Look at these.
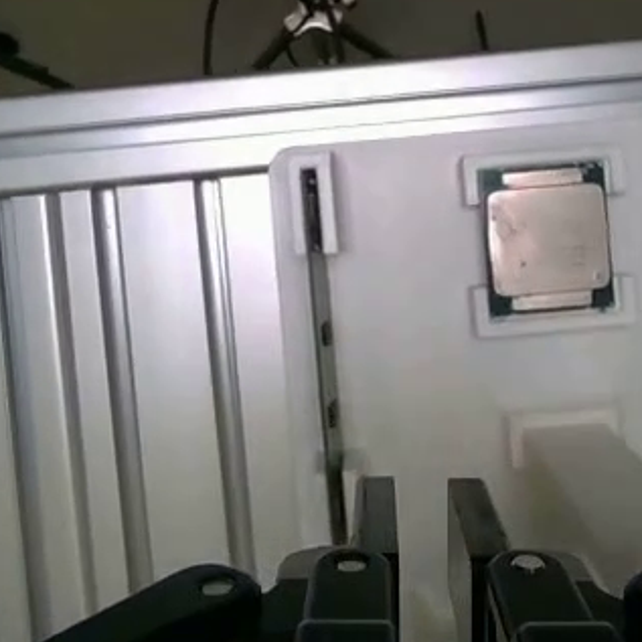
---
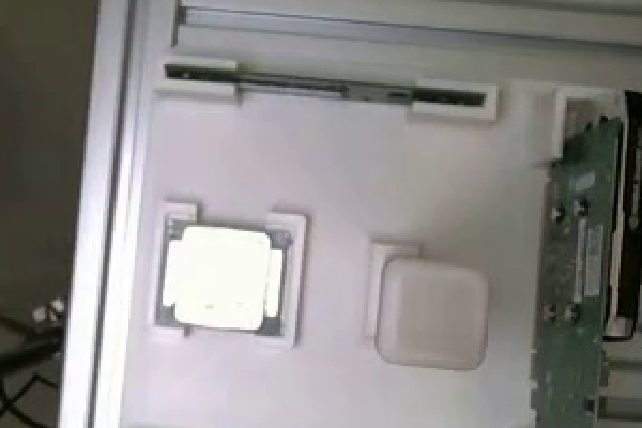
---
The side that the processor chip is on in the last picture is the left.
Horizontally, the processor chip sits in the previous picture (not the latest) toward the right.
